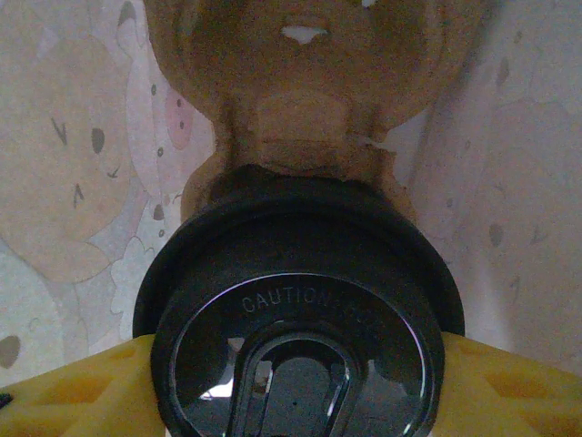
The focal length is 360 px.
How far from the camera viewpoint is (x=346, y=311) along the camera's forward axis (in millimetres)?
73

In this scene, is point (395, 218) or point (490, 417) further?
point (395, 218)

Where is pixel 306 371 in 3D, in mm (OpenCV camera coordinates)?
(3, 32, 73)

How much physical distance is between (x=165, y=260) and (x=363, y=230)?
4.8cm

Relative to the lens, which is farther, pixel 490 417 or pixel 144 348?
pixel 144 348

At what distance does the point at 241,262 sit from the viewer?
7.4cm

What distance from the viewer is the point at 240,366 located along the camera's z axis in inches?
2.92

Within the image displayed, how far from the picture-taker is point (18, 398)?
63 millimetres

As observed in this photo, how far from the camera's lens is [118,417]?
0.065m

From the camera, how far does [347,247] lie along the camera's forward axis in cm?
7.6

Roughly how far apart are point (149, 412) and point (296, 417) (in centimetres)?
3.3

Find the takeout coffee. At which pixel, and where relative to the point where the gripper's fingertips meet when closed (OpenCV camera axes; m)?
(296, 337), offset (0.000, -0.012, -0.022)

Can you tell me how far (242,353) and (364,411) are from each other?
30 millimetres

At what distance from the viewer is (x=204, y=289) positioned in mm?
73

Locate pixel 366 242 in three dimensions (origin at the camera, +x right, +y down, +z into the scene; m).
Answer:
(0.017, 0.005, 0.081)

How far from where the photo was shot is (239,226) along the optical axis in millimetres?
84
